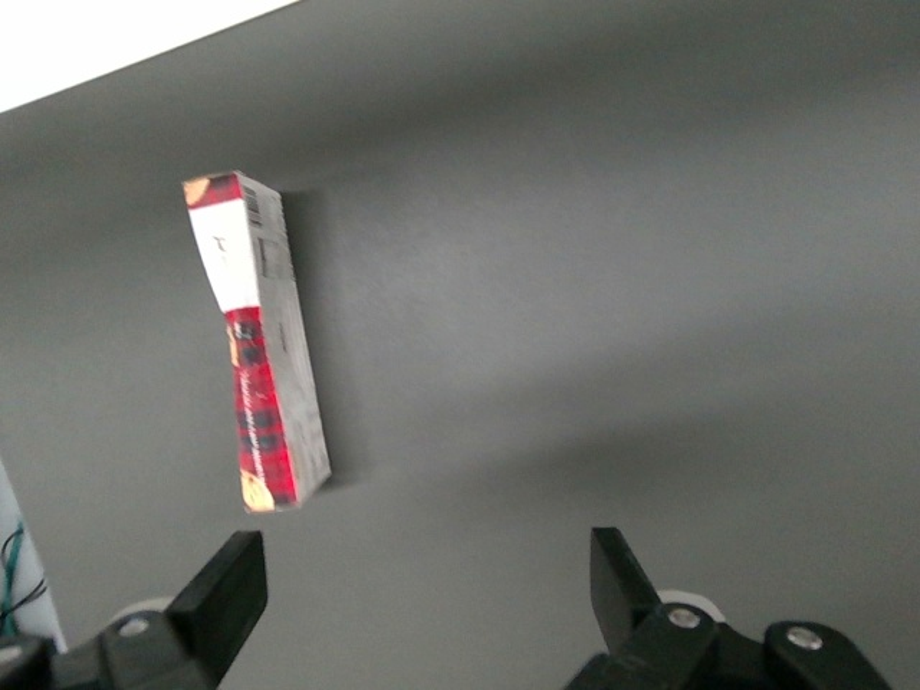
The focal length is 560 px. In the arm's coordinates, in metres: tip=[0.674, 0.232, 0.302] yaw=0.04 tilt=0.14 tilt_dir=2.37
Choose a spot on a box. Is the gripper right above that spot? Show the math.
Box: at (235, 212)
Going straight down, the gripper lands at: (481, 391)
Error right in the image ≈ -0.162 m
Error up in the image ≈ 0.135 m
Image right, in the arm's axes = (cos(yaw), sin(yaw)) = (cos(0.04), sin(0.04)) = (0.999, 0.040)
Image up, in the arm's axes = (-sin(yaw), cos(yaw)) = (-0.040, 0.999)
Move = error right × image right + error up × image up = -0.162 × (0.999, 0.040) + 0.135 × (-0.040, 0.999) = (-0.167, 0.128) m
New position = tip + move = (0.674, 0.232) + (-0.167, 0.128) = (0.507, 0.360) m
Length of the move = √((-0.167)² + 0.128²) = 0.210 m
Lined up (within 0.02 m)? 0.210 ≥ 0.02, so no
